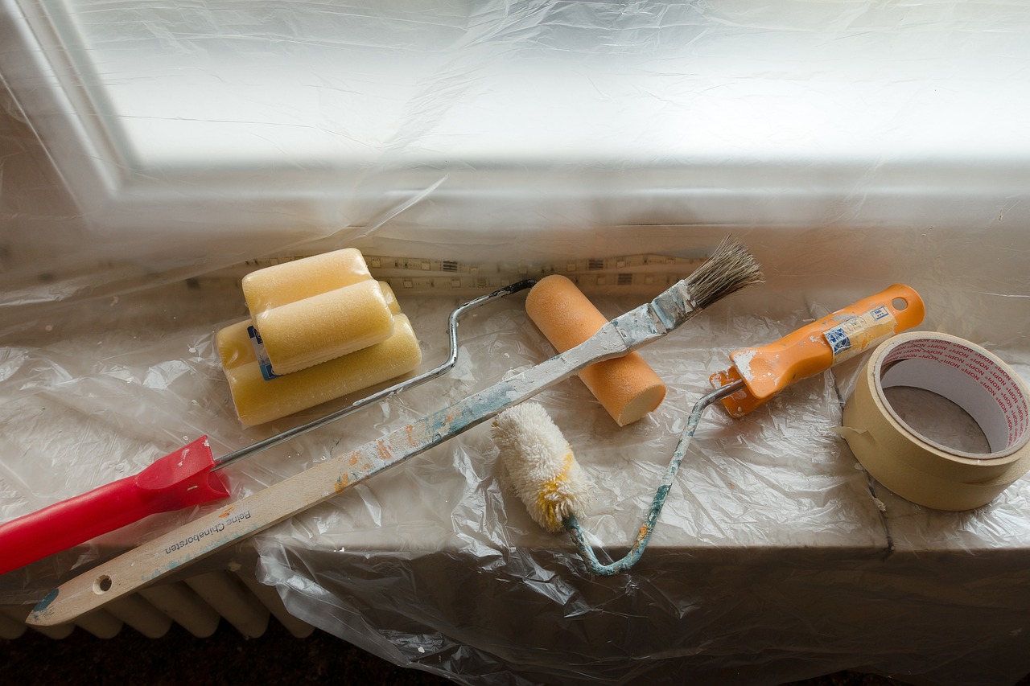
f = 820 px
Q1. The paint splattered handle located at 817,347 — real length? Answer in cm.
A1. 13 centimetres

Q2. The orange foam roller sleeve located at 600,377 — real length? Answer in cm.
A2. 10 centimetres

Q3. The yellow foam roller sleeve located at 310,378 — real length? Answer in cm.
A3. 11 centimetres

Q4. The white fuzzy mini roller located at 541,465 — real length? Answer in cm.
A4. 7 centimetres

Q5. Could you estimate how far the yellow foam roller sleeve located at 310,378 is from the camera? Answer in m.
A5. 0.47 metres

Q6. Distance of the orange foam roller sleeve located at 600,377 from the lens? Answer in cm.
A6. 46 centimetres

